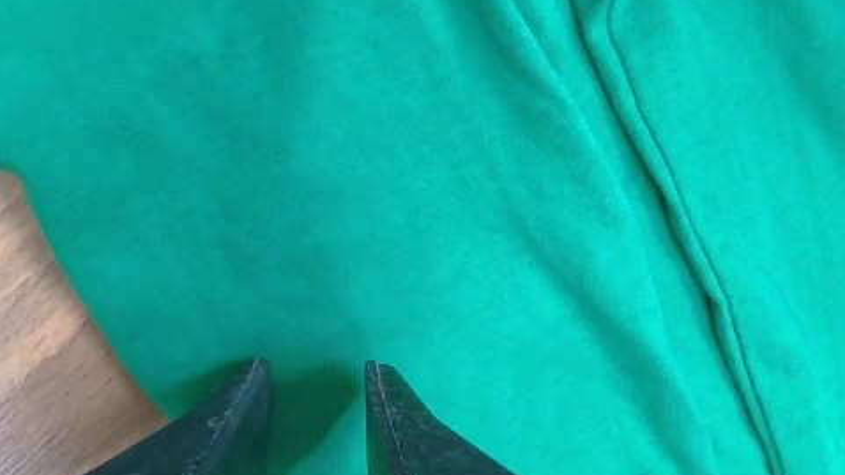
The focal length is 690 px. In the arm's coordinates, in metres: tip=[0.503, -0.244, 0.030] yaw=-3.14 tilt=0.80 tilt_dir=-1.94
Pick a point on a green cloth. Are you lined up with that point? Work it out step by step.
Green cloth: at (540, 138)
Where the gripper would land, going straight down: (304, 366)
Gap right in the picture ≈ 0.058 m
Gap up in the picture ≈ 0.052 m
Picture right, in the arm's axes = (cos(yaw), sin(yaw)) = (cos(-3.14), sin(-3.14)) = (-1.000, -0.002)
Picture up, in the arm's axes = (-sin(yaw), cos(yaw)) = (0.002, -1.000)
Move = gap right × picture right + gap up × picture up = 0.058 × (-1.000, -0.002) + 0.052 × (0.002, -1.000) = (-0.058, -0.052) m
Goal = tip + move = (0.503, -0.244) + (-0.058, -0.052) = (0.445, -0.296) m
Length of the move = √((-0.058)² + (-0.052)²) = 0.078 m
Lined up (within 0.02 m)? 0.078 ≥ 0.02, so no
